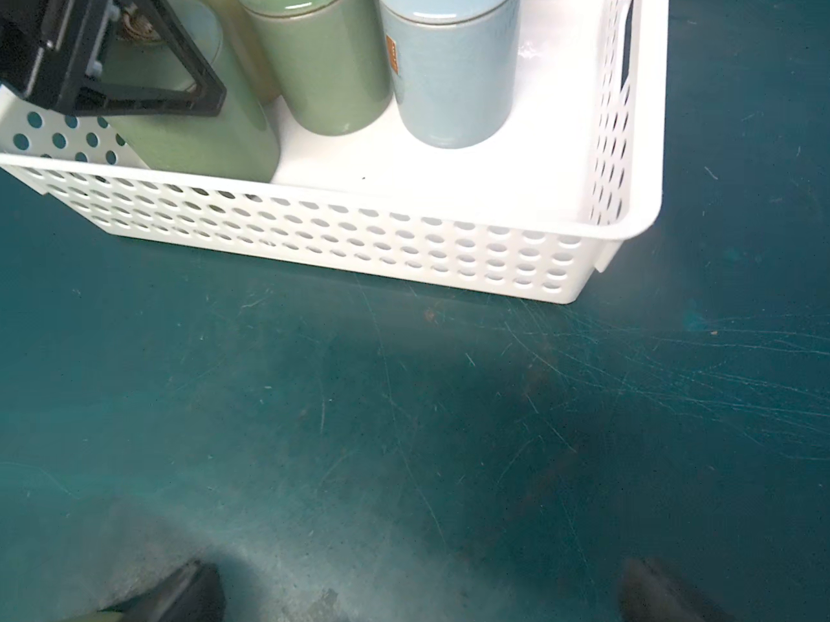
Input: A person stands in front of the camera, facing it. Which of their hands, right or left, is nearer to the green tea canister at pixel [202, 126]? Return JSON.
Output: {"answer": "right"}
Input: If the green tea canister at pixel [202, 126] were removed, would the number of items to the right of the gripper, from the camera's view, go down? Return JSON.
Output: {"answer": "no"}
